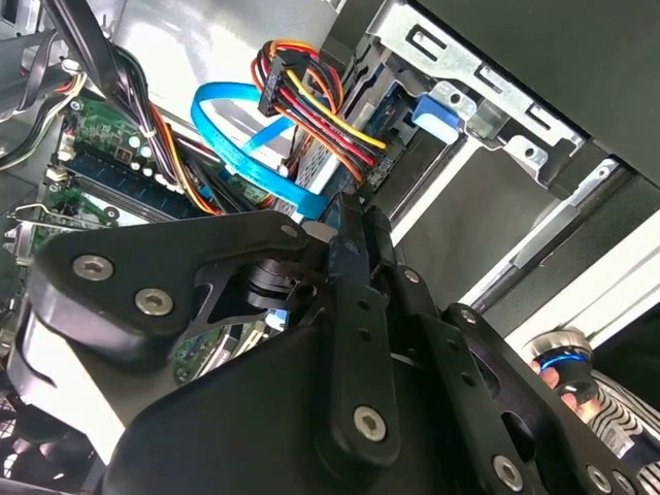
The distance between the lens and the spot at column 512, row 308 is 6.7 inches.
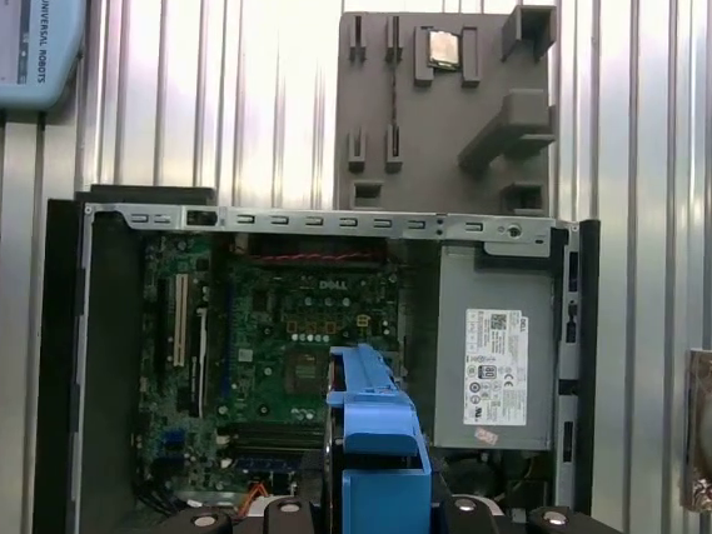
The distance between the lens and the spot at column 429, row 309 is 14.6 inches.
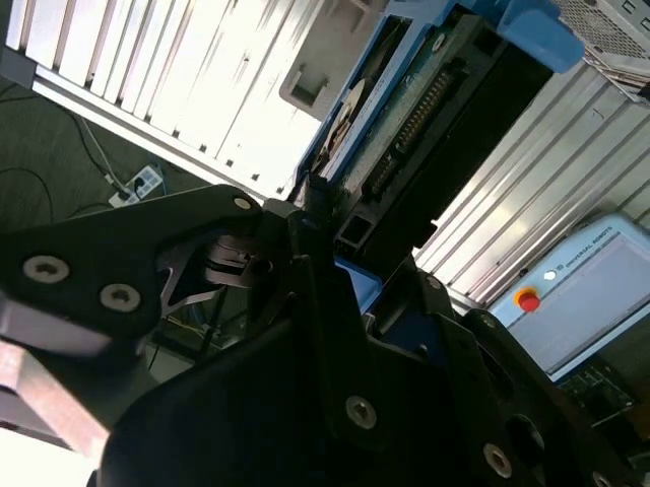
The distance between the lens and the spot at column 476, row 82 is 4.1 inches.
